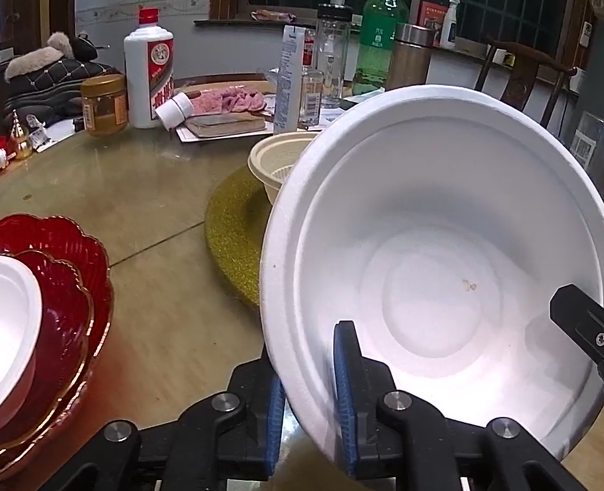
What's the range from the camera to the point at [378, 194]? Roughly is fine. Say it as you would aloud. fourteen centimetres
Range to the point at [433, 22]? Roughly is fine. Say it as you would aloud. one hundred thirty-four centimetres
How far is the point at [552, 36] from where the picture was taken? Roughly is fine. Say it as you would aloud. one hundred thirty-four centimetres
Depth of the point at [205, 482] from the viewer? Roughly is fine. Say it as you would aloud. five centimetres
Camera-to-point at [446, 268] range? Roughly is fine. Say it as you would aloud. fifteen centimetres
